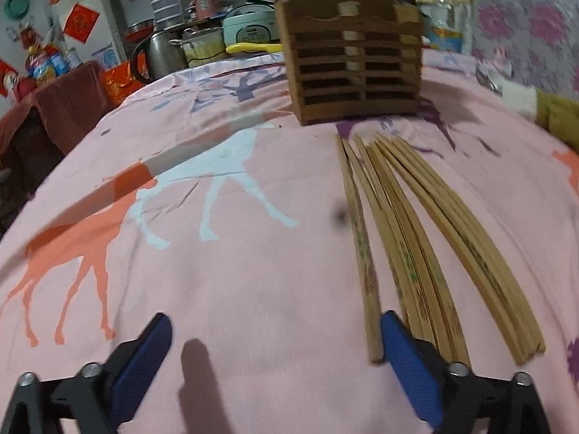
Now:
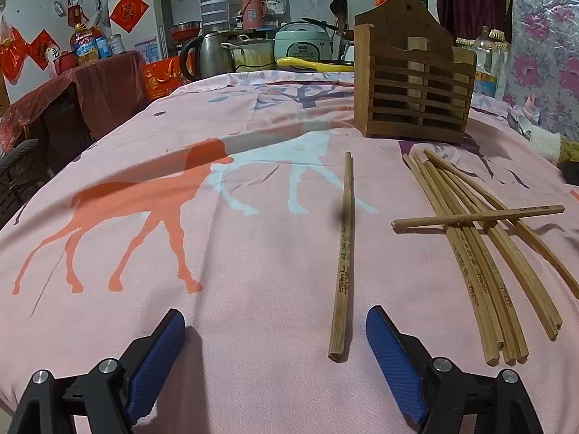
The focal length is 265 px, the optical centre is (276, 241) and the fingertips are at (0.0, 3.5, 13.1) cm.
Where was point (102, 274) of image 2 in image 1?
[50, 327]
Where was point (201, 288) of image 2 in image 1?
[115, 336]
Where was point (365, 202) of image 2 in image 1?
[284, 213]
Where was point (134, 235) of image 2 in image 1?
[71, 283]
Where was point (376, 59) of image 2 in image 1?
[297, 37]
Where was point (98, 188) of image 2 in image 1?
[44, 235]
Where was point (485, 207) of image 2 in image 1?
[439, 194]
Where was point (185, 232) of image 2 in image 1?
[109, 276]
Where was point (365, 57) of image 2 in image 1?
[286, 37]
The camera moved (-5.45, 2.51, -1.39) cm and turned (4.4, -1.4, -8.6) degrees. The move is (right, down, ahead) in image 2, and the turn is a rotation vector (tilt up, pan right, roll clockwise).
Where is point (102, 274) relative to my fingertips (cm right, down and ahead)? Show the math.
In image 1: (50, 327)
Lens distortion: too large to triangulate
Estimated depth: about 14.4 cm
Right of the camera: about -11.3 cm
Down from the camera: about 2.1 cm
Offset = (right, down, depth) - fingertips = (-11.3, 2.1, 14.4) - (0.0, 3.5, 13.1) = (-11.3, -1.4, 1.3) cm
Between the fingers? no
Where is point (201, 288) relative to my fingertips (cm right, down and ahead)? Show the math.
In image 1: (115, 336)
Lens distortion: too large to triangulate
Estimated depth: about 13.6 cm
Right of the camera: about -4.0 cm
Down from the camera: about 2.5 cm
Offset = (right, down, depth) - fingertips = (-4.0, 2.5, 13.6) - (0.0, 3.5, 13.1) = (-4.0, -1.0, 0.5) cm
Between the fingers? maybe
